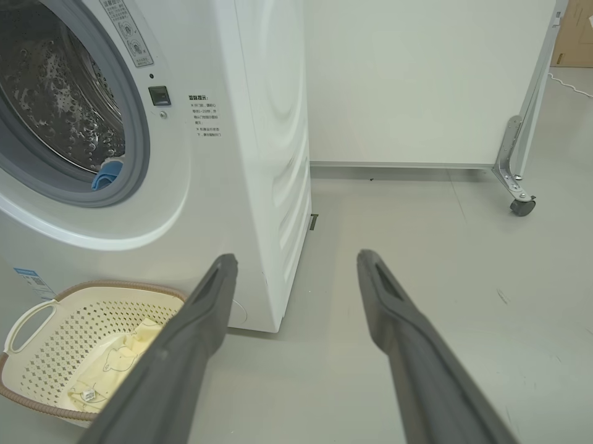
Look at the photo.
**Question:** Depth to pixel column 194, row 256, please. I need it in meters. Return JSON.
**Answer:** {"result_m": 0.495}

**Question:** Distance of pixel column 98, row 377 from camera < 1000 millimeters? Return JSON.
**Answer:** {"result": true}

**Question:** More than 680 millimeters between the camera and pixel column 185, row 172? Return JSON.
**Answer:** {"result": false}

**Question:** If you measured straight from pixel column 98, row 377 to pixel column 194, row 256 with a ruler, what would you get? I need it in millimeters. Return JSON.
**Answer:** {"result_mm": 285}

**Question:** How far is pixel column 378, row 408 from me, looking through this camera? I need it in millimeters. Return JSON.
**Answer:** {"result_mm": 501}

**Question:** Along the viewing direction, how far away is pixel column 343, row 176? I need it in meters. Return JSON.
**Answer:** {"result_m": 1.133}

